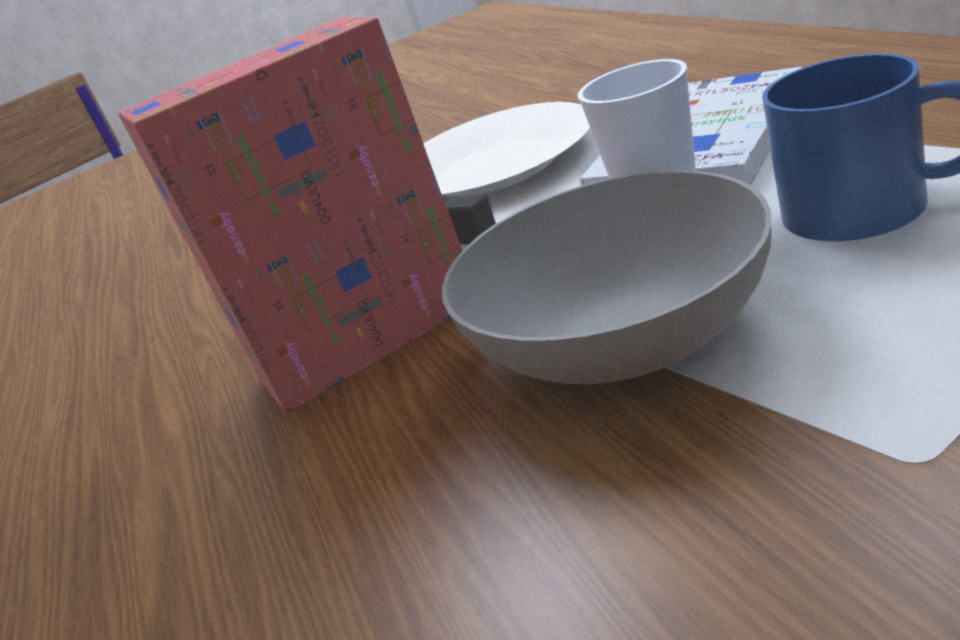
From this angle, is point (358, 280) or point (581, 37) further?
point (581, 37)

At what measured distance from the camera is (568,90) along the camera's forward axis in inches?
39.07

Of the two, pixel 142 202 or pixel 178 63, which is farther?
pixel 178 63

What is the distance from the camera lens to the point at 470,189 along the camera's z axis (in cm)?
75.6

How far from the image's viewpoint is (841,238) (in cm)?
53.3

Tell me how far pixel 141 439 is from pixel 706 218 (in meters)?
0.409

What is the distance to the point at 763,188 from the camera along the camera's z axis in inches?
24.70

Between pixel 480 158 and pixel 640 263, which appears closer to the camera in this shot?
pixel 640 263

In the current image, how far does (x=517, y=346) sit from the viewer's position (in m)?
0.435

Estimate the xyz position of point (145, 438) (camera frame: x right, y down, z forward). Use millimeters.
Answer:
(-232, 82, 600)

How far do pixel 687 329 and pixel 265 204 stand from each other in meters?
0.262

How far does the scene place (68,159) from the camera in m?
2.190

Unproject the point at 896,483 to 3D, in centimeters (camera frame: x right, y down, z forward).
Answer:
(17.4, 6.8, 36.2)

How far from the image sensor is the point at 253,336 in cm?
54.0

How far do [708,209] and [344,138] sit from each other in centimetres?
22.9

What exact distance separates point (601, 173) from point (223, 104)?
12.42 inches

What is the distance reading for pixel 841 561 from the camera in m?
0.337
